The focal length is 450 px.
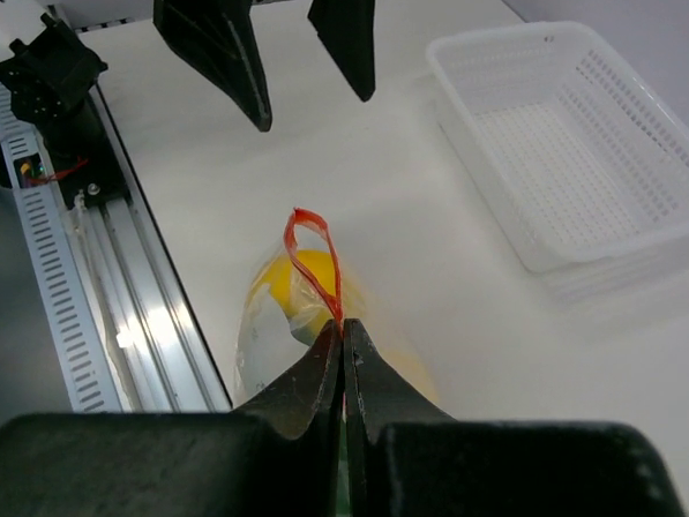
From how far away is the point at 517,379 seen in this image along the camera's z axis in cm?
47.0

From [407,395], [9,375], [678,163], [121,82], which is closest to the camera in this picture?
[407,395]

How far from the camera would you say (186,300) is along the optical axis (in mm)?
491

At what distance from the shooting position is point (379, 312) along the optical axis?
0.49 meters

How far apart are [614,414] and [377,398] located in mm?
485

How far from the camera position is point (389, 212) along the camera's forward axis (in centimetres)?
56.5

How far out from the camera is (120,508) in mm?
30

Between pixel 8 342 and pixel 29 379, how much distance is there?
1.89 inches

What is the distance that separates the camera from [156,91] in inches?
25.16

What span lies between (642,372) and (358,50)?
0.45m

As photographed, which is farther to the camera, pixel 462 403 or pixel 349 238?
pixel 349 238

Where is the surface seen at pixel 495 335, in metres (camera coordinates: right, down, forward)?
(0.167, 0.085, 0.493)

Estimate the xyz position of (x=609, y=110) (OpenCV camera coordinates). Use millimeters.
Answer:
(363, -203, 607)

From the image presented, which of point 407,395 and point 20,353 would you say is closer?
point 407,395

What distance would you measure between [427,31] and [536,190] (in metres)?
0.35

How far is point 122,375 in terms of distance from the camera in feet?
1.46

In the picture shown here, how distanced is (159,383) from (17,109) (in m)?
0.33

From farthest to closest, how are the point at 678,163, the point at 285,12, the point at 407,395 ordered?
the point at 285,12 > the point at 678,163 > the point at 407,395

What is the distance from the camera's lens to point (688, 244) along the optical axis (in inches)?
22.71

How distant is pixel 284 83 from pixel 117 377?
456 mm

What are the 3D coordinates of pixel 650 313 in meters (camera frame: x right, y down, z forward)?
(0.363, 0.065, 0.522)

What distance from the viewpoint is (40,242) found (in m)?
0.51
